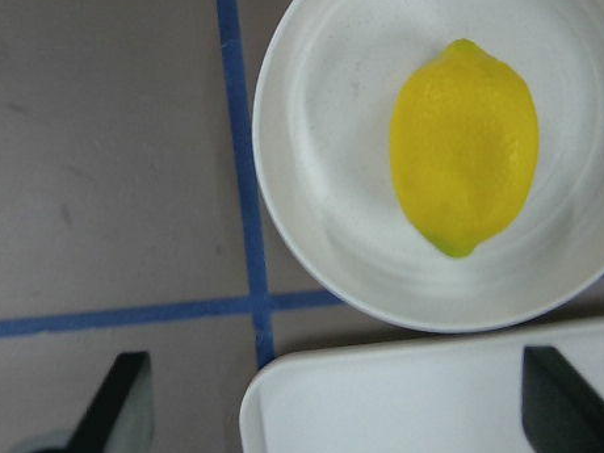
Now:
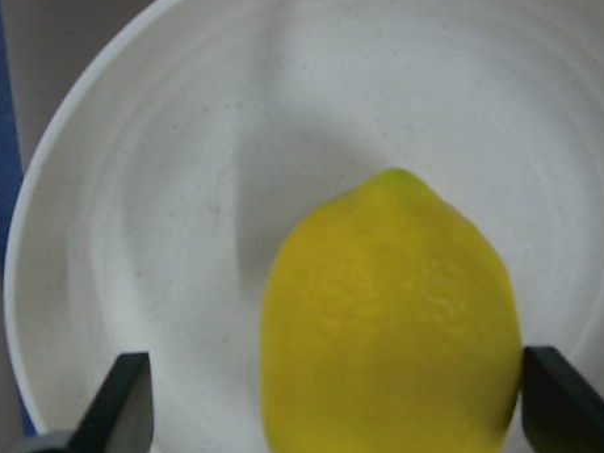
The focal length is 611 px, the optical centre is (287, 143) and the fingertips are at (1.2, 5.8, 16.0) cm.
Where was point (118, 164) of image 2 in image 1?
[302, 60]
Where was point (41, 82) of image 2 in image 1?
[255, 18]
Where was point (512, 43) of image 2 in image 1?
out of view
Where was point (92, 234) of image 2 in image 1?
[288, 103]
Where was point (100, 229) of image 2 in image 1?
[292, 100]
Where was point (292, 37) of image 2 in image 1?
out of view
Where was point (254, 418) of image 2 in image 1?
[383, 219]
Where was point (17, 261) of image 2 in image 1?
[259, 113]
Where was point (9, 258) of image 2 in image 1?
[255, 112]
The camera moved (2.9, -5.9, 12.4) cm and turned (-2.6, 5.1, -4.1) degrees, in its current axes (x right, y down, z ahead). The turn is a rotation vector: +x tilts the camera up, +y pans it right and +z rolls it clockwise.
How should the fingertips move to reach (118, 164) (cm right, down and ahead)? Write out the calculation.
Match in image 1: (302, 60)
Lens distortion: small
Without the rotation = (302, 60) rotated by (2.6, -5.1, 4.1) degrees = (254, 31)
Disparity in x = 254 - 118 = 136 px
Pixels from centre = 254 - 287 = -33 px
Depth = (focal length * move right - pixels from centre * move ahead) / disparity = (611 * 2.9 - (-33) * 12.4) / 136 = (1771.9 - (-409.2)) / 136 = 2181.1 / 136 = 16.0 cm
Right of the camera = (x - centre x) * depth / focal length = (118 - 287) * 16.0 / 611 = -4.4 cm
Down from the camera = (y - centre y) * depth / focal length = (164 - 143) * 16.0 / 611 = 0.5 cm
From the fingertips = (right, down, depth) - fingertips = (-4.4, 0.5, 16.0) - (1.2, 5.8, 16.0) = (-5.6, -5.3, 0.0) cm
Between the fingers? no
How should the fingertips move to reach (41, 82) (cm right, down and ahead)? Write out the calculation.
Match in image 1: (255, 18)
Lens distortion: small
Without the rotation = (255, 18) rotated by (2.6, -5.1, 4.1) degrees = (210, -16)
Disparity in x = 210 - 41 = 169 px
Pixels from centre = 210 - 287 = -77 px
Depth = (focal length * move right - pixels from centre * move ahead) / disparity = (611 * 2.9 - (-77) * 12.4) / 169 = (1771.9 - (-954.8)) / 169 = 2726.7 / 169 = 16.1 cm
Right of the camera = (x - centre x) * depth / focal length = (41 - 287) * 16.1 / 611 = -6.5 cm
Down from the camera = (y - centre y) * depth / focal length = (82 - 143) * 16.1 / 611 = -1.6 cm
From the fingertips = (right, down, depth) - fingertips = (-6.5, -1.6, 16.1) - (1.2, 5.8, 16.0) = (-7.7, -7.4, 0.1) cm
Between the fingers? no
